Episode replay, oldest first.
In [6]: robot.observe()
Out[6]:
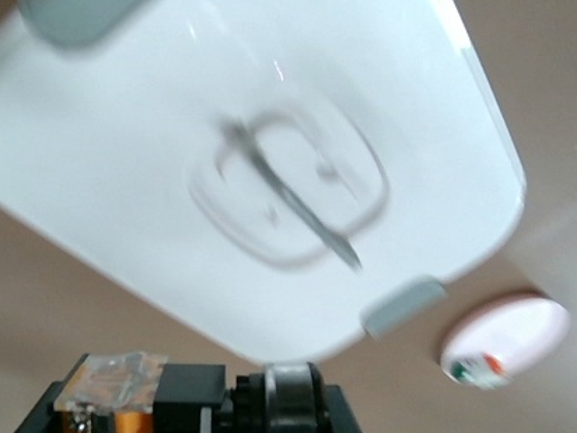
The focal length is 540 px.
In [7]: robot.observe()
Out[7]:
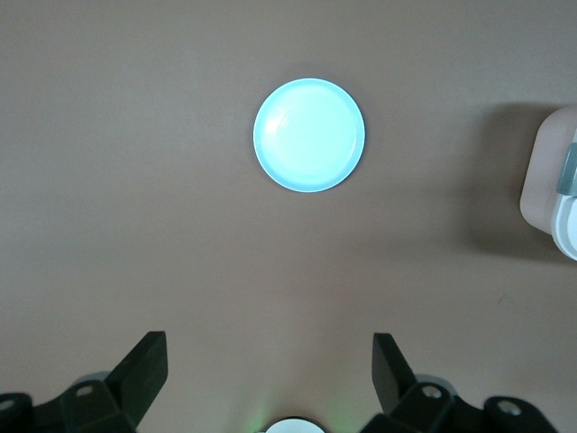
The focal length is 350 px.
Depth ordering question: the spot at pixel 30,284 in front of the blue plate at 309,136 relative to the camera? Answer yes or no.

no

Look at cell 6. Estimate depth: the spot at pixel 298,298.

38.2 cm.

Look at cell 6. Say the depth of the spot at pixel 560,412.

Close to 109.8 cm.

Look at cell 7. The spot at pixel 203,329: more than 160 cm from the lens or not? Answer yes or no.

no

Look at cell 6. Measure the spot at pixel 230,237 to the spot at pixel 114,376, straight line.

They're about 19.0 cm apart.

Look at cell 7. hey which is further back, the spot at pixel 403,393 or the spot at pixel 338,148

That's the spot at pixel 338,148.

